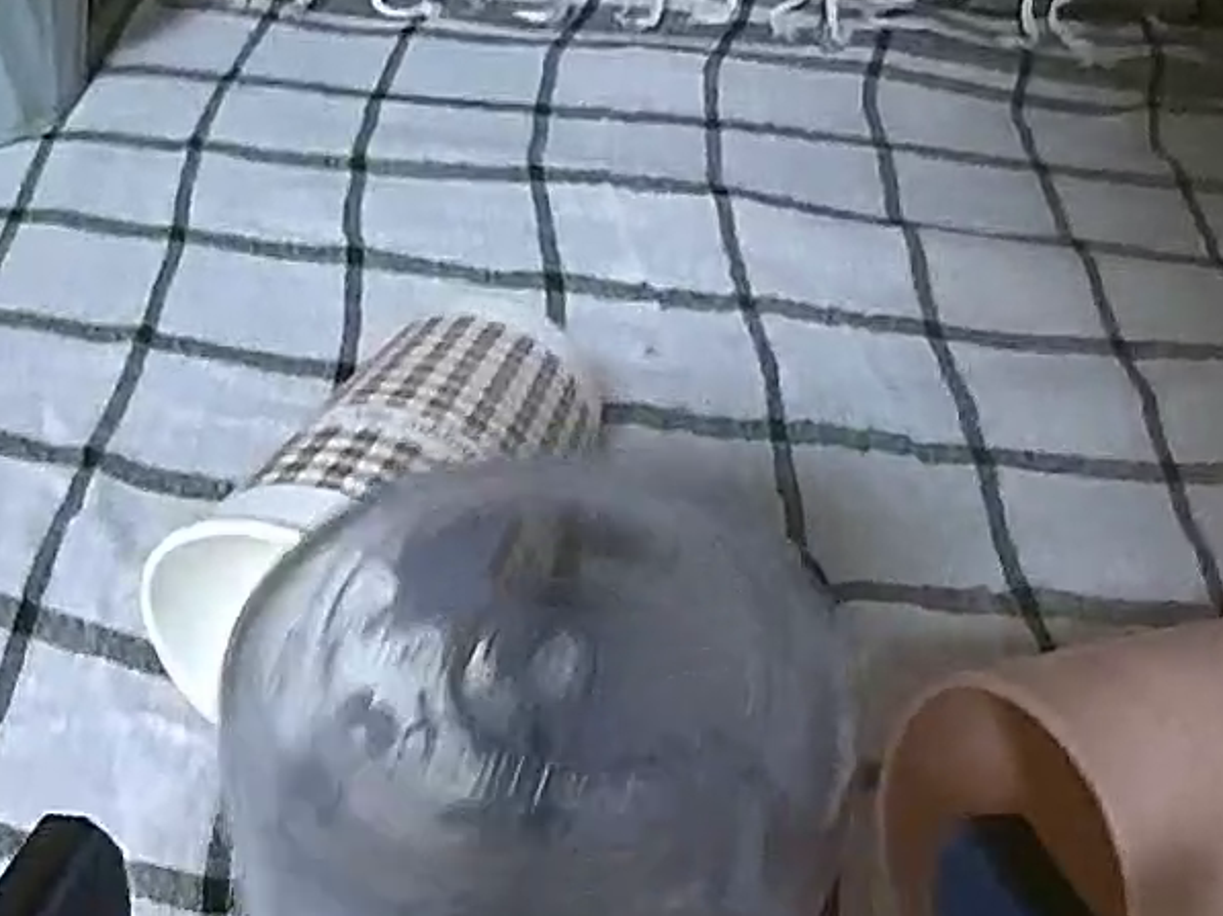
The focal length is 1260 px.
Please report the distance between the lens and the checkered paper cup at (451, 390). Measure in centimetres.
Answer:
24.3 centimetres.
